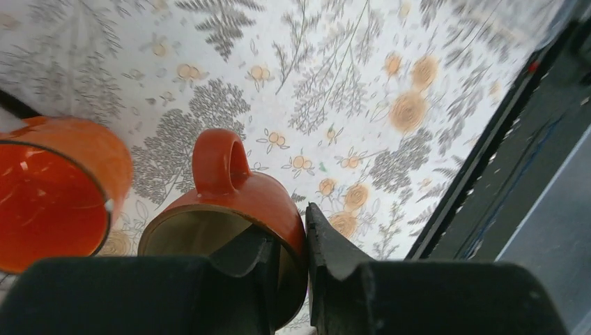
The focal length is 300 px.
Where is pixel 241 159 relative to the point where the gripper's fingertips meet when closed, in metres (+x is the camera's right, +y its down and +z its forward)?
(-0.019, -0.023, -0.032)

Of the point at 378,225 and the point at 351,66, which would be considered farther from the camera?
the point at 378,225

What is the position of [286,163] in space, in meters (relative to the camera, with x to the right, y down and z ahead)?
(-0.011, -0.007, 0.300)

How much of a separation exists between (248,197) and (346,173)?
22.9 cm

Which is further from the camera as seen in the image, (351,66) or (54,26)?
(351,66)

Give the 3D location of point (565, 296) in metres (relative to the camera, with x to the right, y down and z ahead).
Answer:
(0.495, 0.232, 0.547)

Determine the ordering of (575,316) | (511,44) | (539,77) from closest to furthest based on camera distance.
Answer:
(511,44)
(539,77)
(575,316)

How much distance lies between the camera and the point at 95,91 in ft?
0.77

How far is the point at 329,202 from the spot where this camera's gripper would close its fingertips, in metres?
0.19

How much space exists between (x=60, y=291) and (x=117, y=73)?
25.0cm

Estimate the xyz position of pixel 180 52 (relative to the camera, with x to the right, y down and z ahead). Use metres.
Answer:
(-0.094, -0.095, 0.241)

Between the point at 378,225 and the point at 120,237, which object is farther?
the point at 378,225

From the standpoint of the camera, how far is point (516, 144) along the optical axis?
0.37m

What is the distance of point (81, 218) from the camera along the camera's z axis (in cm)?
22.6

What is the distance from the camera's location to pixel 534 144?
1.253ft

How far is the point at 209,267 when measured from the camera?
0.127ft

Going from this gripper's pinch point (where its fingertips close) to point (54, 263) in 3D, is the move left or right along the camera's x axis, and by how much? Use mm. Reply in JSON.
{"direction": "left", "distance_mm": 26}

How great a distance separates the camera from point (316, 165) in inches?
12.23

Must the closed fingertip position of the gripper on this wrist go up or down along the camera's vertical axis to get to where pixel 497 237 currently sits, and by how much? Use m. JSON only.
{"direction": "down", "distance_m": 0.078}

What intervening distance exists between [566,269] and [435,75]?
1.537 ft

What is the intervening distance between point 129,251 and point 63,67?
0.558ft

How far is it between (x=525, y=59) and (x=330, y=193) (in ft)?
0.87

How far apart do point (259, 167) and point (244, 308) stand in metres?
0.24

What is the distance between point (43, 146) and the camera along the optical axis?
0.16 meters

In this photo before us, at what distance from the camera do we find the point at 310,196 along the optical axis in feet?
1.05

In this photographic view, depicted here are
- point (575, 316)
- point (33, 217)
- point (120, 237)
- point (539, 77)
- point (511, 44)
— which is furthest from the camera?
point (575, 316)

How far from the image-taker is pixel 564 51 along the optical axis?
1.127ft
